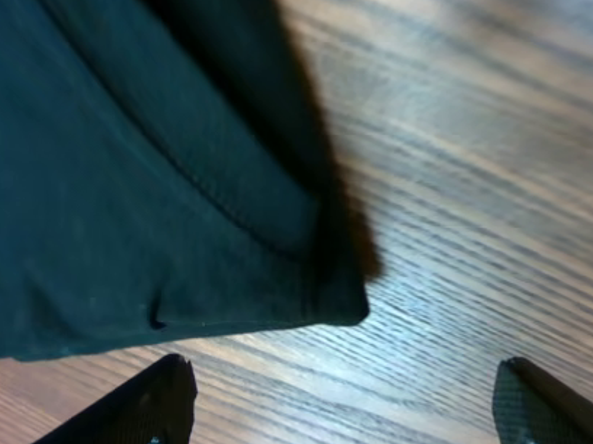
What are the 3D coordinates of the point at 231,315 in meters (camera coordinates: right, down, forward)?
(-0.024, 0.036, 0.184)

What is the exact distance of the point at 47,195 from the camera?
20.2cm

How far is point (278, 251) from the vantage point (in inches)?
6.60

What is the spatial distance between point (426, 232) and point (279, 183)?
51mm

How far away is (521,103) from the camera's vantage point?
12.4cm

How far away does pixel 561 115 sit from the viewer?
121 millimetres

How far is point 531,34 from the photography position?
0.117m

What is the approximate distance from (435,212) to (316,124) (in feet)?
0.155

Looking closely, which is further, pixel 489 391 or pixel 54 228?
pixel 54 228

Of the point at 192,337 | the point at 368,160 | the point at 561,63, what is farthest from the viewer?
the point at 192,337

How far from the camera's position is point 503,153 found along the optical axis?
131 mm

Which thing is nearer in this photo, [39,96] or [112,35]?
[112,35]

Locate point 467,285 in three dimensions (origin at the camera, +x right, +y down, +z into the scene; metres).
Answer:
(0.056, 0.021, 0.149)

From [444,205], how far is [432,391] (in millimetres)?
72

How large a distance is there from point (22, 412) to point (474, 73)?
292mm

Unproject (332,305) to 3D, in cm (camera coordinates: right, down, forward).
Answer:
(1.3, 2.9, 16.6)

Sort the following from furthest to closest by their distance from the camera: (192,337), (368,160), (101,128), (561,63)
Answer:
(192,337) → (101,128) → (368,160) → (561,63)

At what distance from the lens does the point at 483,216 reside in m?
0.140

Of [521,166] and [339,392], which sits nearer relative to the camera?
[521,166]

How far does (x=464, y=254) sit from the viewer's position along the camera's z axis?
146 mm

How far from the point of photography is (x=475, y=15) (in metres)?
0.121

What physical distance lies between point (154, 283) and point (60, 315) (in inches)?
2.40

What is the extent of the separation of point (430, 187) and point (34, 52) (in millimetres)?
148
